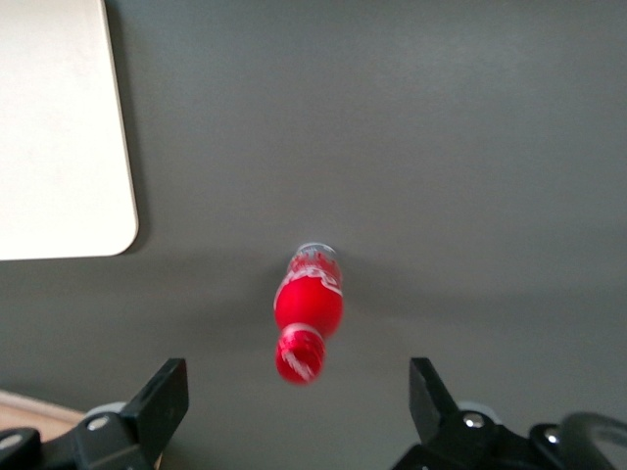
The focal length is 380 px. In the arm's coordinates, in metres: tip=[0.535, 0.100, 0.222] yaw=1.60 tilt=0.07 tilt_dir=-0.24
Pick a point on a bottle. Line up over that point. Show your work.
Bottle: pixel (308, 301)
Spot straight below the gripper: (308, 275)
Gap right in the image ≈ 0.001 m
Gap up in the image ≈ -0.008 m
Image right, in the arm's axes = (cos(yaw), sin(yaw)) = (cos(1.60), sin(1.60)) = (-0.029, 1.000)
Image up, in the arm's axes = (-sin(yaw), cos(yaw)) = (-1.000, -0.029)
Move = gap right × image right + gap up × image up = 0.001 × (-0.029, 1.000) + (-0.008) × (-1.000, -0.029) = (0.008, 0.001) m
Target = tip + move = (0.535, 0.100) + (0.008, 0.001) = (0.543, 0.101) m
Distance to move = √(0.008² + 0.001²) = 0.008 m
Already lined up (within 0.02 m)? 0.008 < 0.02, so yes
